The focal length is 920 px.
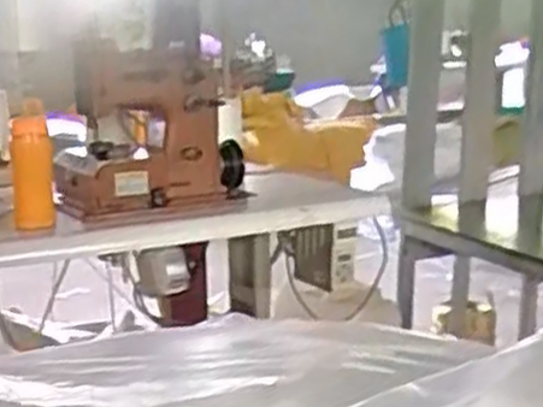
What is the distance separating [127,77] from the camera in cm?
150.9

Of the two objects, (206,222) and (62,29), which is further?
(62,29)

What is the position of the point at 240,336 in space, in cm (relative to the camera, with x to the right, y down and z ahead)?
(-2.3, 9.7, 66.8)

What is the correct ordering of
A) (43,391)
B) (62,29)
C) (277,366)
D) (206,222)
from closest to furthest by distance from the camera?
(43,391) → (277,366) → (206,222) → (62,29)

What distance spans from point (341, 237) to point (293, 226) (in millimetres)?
104

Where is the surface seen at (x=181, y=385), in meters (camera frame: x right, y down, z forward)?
(-0.057, 0.116, 0.574)

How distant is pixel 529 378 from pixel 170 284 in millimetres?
1328

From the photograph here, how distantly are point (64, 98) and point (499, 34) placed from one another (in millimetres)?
1087

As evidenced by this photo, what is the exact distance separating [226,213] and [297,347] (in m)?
0.990

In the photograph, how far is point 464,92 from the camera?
81.17 inches

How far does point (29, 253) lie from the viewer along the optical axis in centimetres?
134.0

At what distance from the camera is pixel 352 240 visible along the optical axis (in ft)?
5.678

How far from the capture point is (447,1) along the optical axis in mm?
2086

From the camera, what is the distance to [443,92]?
6.798 ft

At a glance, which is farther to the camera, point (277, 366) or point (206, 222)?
point (206, 222)

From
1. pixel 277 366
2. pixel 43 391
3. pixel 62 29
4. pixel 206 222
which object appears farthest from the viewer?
pixel 62 29

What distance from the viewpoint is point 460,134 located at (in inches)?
82.51

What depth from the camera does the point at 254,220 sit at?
1618 millimetres

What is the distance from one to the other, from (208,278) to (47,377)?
1198mm

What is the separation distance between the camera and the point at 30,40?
6.825 ft

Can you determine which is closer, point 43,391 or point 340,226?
point 43,391

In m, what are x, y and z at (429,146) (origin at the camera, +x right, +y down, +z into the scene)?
(0.344, -0.124, 2.117)

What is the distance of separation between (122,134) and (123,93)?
0.090 meters
